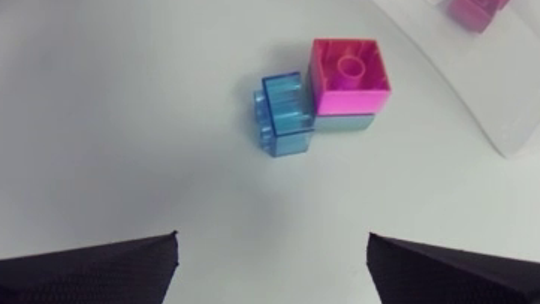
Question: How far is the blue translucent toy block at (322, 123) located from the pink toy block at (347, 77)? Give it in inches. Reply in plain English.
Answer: About 1.3 inches, straight-line.

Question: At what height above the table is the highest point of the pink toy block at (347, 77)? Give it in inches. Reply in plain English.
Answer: It reaches 1.9 inches.

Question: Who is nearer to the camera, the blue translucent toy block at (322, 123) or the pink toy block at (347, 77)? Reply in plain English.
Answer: The pink toy block.

